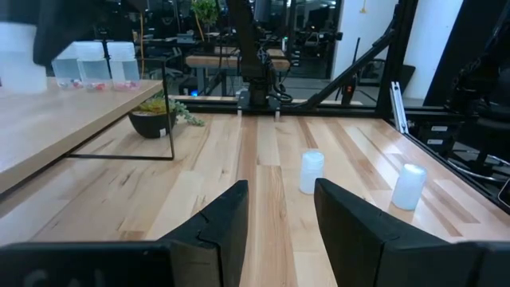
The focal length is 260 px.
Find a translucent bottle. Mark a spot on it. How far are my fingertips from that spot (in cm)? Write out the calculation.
Where the fingertips would meet: pixel (281, 191), depth: about 11.0 cm
Translucent bottle: pixel (123, 62), depth: about 36.3 cm
Forward = object depth - fingertip depth = 36.3 - 11.0 = 25.3 cm
Right of the fingertips: about -20.0 cm
Down from the fingertips: about -13.8 cm
Straight-line distance = sqrt(forward^2 + right^2 + down^2) = sqrt(25.3^2 + (-20.0)^2 + (-13.8)^2) = 35.1 cm
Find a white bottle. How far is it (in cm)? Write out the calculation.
Position in the image: (64, 64)
Edge pixels: (53, 69), (77, 65)
Size in the image = sqrt((77 - 53)^2 + (69 - 65)^2) = 24 px
True size: about 3.2 cm
Depth = focal length * true size / size in the image = 260 * 3.2 / 24 = 34.7 cm
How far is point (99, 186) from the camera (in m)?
0.402
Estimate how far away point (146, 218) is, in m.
0.341
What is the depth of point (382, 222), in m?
0.067
